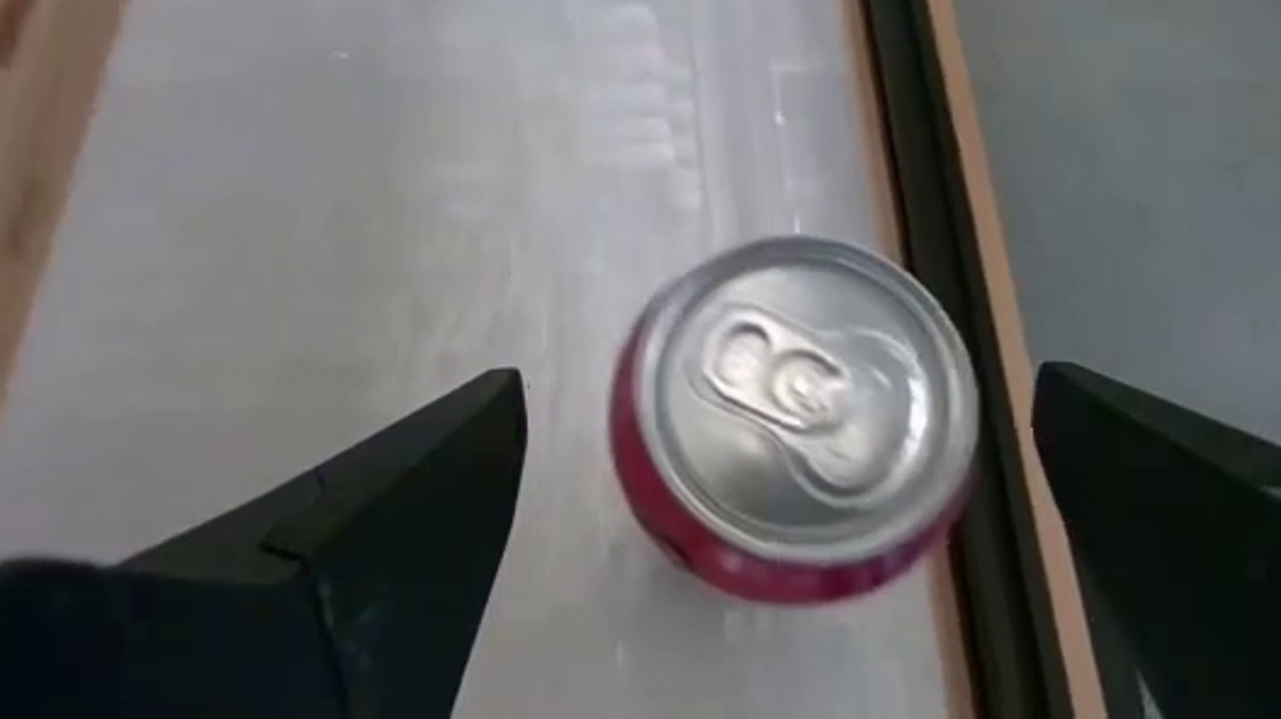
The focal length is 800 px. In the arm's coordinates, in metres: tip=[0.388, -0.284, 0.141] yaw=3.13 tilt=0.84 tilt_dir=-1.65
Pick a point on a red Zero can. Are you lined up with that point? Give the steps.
Red Zero can: at (791, 389)
Going straight down, the gripper lands at: (755, 458)
Error right in the picture ≈ 0.006 m
Error up in the picture ≈ 0.011 m
Picture right, in the arm's axes = (cos(yaw), sin(yaw)) = (cos(3.13), sin(3.13)) = (-1.000, 0.012)
Picture up, in the arm's axes = (-sin(yaw), cos(yaw)) = (-0.012, -1.000)
Move = error right × picture right + error up × picture up = 0.006 × (-1.000, 0.012) + 0.011 × (-0.012, -1.000) = (-0.006, -0.011) m
Target = tip + move = (0.388, -0.284) + (-0.006, -0.011) = (0.382, -0.295) m
Length of the move = √((-0.006)² + (-0.011)²) = 0.013 m
Lined up (within 0.02 m)? 0.013 < 0.02, so yes
